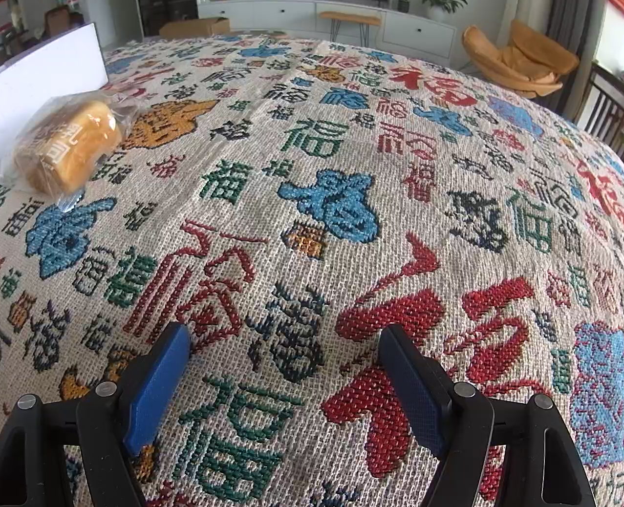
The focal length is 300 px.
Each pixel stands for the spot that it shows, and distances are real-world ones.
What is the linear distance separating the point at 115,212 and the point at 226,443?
146 millimetres

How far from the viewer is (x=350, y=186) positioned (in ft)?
0.59

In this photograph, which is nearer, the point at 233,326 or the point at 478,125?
the point at 233,326

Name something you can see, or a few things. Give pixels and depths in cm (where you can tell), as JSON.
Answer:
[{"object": "woven patterned cloth", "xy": [334, 218], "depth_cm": 16.3}, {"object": "orange lounge chair", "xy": [519, 59]}, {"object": "long white cabinet", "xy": [293, 13], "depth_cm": 202.9}]

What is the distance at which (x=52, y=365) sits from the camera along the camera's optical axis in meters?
0.09

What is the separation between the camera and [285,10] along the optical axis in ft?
6.61

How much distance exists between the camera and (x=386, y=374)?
0.370 ft

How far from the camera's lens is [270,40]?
1.335ft

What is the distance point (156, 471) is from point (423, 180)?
210mm

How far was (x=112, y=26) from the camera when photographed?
2598mm

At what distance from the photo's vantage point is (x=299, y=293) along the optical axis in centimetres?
13.3

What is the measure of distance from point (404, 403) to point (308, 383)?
0.04 m

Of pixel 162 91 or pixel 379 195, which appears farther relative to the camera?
pixel 162 91

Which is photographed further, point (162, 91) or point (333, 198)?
point (162, 91)

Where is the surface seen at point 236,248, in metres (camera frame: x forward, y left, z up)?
(0.144, 0.037, 0.002)

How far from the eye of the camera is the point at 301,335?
12.1 cm

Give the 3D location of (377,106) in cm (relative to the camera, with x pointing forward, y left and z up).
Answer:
(25.3, -6.4, 13.5)

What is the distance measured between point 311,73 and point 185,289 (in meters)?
0.29
